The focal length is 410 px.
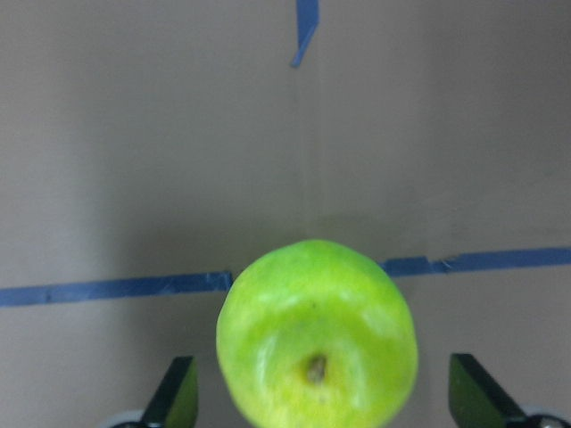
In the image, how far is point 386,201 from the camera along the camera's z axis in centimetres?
20.0

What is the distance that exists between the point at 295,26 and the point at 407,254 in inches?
4.70

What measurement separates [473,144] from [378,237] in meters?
0.062

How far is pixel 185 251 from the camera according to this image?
202mm

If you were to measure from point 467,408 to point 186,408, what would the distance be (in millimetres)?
89

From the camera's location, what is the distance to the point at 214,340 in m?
0.211

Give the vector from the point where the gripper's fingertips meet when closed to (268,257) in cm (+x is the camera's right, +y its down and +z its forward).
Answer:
(-2.0, -4.1, 0.5)

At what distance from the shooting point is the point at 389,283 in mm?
158

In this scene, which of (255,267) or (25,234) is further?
(25,234)

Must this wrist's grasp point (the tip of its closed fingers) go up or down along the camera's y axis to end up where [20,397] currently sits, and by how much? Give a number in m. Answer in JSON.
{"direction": "down", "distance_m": 0.037}

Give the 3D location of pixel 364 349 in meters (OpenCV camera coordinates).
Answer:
(0.027, 0.047, 0.144)

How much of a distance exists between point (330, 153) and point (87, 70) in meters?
0.116

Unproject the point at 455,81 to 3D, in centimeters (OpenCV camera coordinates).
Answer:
(7.7, -6.2, 19.0)

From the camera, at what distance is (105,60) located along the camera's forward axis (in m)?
0.185

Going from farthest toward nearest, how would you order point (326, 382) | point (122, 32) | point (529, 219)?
point (529, 219), point (122, 32), point (326, 382)

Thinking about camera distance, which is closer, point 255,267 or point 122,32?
point 255,267

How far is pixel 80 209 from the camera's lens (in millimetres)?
197

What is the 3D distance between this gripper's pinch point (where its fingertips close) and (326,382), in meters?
0.014

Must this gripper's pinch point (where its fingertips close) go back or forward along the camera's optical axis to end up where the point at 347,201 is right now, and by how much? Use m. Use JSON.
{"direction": "forward", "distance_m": 0.039}

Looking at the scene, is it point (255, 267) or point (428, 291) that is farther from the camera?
point (428, 291)

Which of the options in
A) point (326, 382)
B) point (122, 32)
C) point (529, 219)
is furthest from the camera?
point (529, 219)

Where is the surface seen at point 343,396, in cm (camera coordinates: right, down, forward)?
(1.9, 6.4, 14.6)

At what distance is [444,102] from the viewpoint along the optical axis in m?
0.192

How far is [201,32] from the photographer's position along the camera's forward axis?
18.4 cm

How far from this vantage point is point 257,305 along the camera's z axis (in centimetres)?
14.7

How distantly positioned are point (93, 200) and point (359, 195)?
0.127 meters

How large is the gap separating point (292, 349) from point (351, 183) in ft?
0.287
